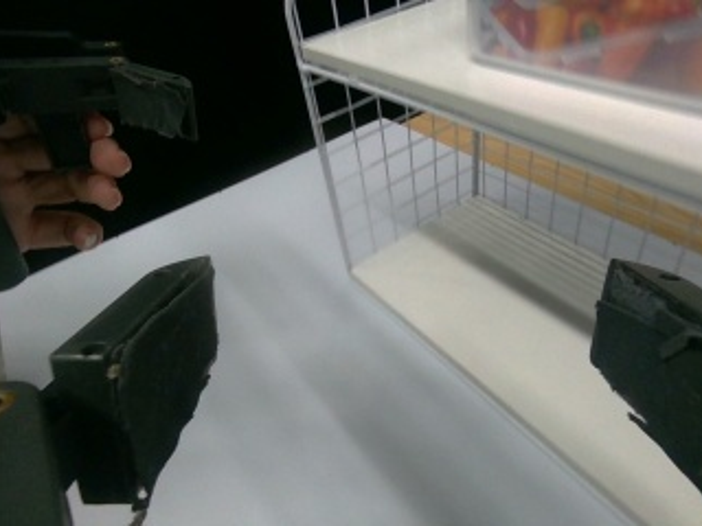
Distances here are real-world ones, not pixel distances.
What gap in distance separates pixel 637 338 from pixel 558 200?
40.5 centimetres

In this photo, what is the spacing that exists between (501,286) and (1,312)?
461mm

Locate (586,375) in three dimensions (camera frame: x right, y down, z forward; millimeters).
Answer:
(148, 71, 296)

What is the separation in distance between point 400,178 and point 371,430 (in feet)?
1.00

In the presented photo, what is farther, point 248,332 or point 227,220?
point 227,220

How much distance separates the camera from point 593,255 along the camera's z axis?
1.233ft

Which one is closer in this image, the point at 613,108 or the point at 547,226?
the point at 613,108

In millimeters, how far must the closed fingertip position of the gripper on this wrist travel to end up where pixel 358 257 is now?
326

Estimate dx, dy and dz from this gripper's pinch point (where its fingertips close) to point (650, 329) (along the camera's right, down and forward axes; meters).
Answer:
(0.038, 0.004, -0.036)

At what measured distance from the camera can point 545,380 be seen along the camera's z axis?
11.76 inches

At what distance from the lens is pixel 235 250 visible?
474 millimetres

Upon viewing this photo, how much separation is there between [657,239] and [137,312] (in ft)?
1.40

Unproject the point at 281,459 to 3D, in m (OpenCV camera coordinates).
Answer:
(-0.043, 0.124, 0.300)

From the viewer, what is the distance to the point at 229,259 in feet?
1.53

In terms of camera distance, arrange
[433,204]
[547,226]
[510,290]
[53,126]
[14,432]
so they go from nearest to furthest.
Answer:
[14,432] < [53,126] < [510,290] < [547,226] < [433,204]

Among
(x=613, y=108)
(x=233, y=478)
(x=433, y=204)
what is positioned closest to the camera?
(x=613, y=108)

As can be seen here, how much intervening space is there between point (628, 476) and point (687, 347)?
0.744 ft

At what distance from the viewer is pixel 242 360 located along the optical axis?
367mm

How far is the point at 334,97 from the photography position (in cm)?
67.7

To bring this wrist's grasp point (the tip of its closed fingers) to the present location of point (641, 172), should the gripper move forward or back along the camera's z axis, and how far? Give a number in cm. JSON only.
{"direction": "forward", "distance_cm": 3.8}

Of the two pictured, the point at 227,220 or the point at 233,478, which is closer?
the point at 233,478

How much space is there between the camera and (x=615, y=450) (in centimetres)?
25.9

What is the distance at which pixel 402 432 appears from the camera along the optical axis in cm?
30.1

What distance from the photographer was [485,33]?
0.21 m

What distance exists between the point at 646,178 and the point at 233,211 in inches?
17.47

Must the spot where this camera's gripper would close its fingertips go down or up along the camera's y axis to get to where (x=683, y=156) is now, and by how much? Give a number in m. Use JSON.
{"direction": "up", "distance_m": 0.039}

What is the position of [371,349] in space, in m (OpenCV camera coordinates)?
(0.016, 0.064, 0.355)
